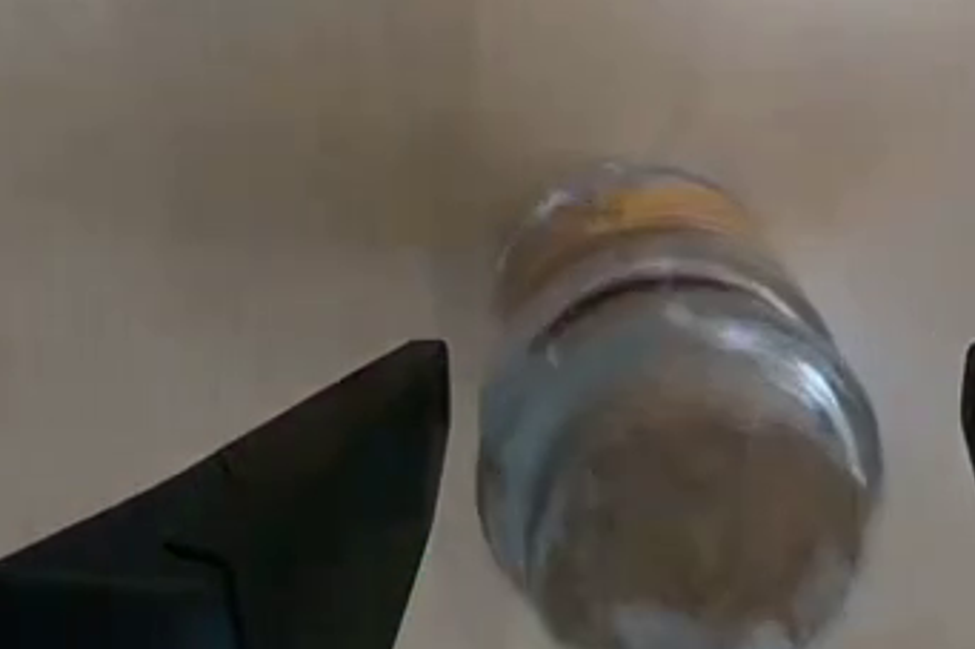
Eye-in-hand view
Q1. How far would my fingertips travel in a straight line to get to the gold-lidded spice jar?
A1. 29 mm

